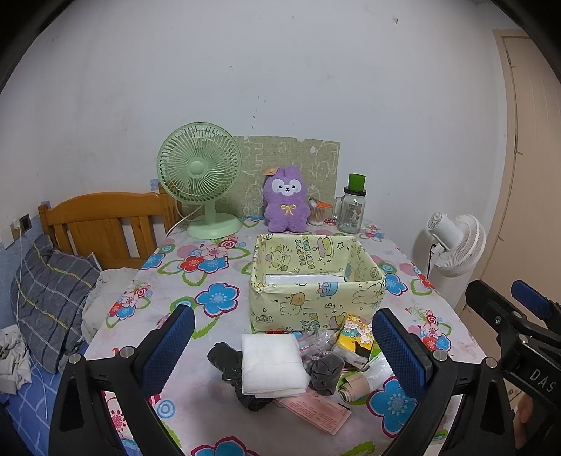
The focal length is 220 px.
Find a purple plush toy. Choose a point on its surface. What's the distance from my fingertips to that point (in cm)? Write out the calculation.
Where the fingertips would meet: pixel (282, 301), depth: about 13.1 cm
Purple plush toy: pixel (286, 200), depth: about 63.3 cm
Forward = object depth - fingertip depth = 63.3 - 13.1 = 50.2 cm
Right of the fingertips: about 1.3 cm
Down from the fingertips: about -16.9 cm
Total distance = sqrt(forward^2 + right^2 + down^2) = sqrt(50.2^2 + 1.3^2 + (-16.9)^2) = 53.0 cm
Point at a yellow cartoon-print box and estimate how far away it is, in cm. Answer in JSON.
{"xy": [311, 301], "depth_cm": 28.3}
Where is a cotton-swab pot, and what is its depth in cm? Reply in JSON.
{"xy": [317, 212], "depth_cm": 69.5}
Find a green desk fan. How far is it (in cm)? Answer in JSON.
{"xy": [199, 179], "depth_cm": 47.7}
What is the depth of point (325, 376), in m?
0.214
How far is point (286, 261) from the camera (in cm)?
42.2
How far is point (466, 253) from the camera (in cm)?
60.1
